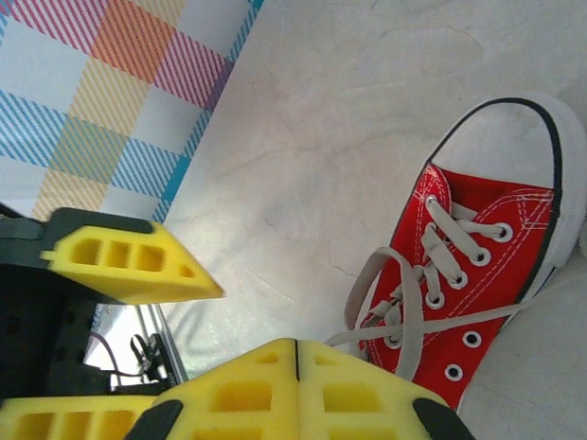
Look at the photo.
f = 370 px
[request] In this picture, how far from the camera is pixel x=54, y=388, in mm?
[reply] 155 millimeters
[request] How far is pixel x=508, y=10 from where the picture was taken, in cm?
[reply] 24.7 centimeters
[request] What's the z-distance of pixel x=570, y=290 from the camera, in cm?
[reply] 19.0 centimeters
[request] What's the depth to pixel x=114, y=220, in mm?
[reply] 148 millimeters
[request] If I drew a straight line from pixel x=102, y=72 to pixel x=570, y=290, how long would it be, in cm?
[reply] 57.5 centimeters
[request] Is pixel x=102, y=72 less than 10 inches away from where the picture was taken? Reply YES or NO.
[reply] NO
